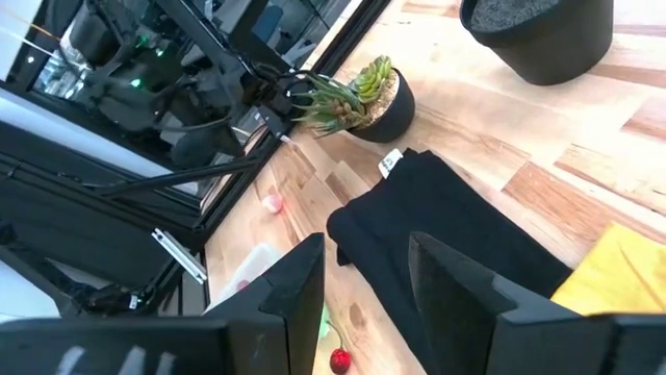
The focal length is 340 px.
1. gripper goes 100 millimeters forward, fingertips short of the red cherry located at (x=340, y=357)?
[A] Yes [B] No
[A]
2. To land on the red cherry, should the succulent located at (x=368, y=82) move up or down on screen?
[A] up [B] down
[B]
3. is the robot's hand on the left or right of the black cloth located at (x=421, y=201) in this shot?
[A] right [B] left
[B]
4. Looking through the camera, how would the black cloth located at (x=421, y=201) have to move, left/right, up/down and forward/back, to end up at the succulent located at (x=368, y=82)?
[A] left 52 millimeters, then up 148 millimeters, then forward 62 millimeters [B] right 52 millimeters, then down 148 millimeters, then forward 62 millimeters [C] left 52 millimeters, then down 148 millimeters, then forward 62 millimeters [D] right 52 millimeters, then up 148 millimeters, then forward 62 millimeters
[A]
